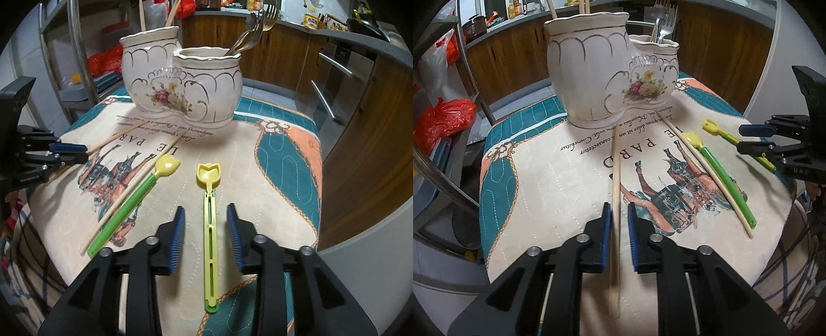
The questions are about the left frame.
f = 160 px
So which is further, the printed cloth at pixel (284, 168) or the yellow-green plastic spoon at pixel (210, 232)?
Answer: the printed cloth
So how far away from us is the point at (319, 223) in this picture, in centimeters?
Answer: 12.8 centimeters
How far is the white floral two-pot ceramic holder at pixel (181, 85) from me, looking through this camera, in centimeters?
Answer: 16.1 centimeters
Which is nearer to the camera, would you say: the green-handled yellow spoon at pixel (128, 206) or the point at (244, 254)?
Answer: the point at (244, 254)
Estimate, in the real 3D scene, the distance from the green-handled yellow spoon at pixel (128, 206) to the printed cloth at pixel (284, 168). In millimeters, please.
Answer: 172 millimeters
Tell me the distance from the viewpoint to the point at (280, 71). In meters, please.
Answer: 1.168 meters
